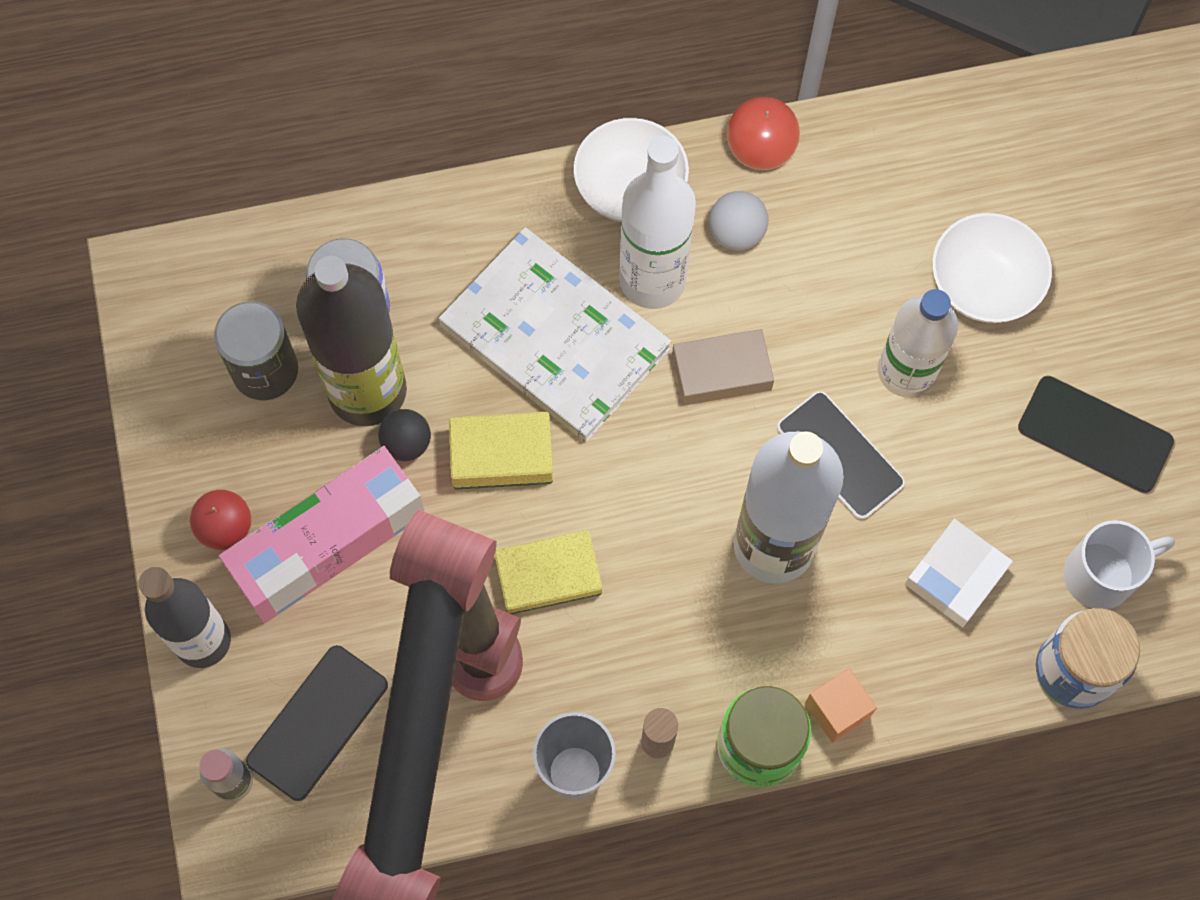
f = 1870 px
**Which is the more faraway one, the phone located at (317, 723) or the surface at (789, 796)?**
surface at (789, 796)

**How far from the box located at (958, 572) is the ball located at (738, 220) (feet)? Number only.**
1.5

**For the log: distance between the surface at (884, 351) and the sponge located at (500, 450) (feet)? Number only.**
1.4

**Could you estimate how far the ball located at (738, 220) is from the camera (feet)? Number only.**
6.8

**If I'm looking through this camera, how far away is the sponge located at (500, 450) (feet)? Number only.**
6.6

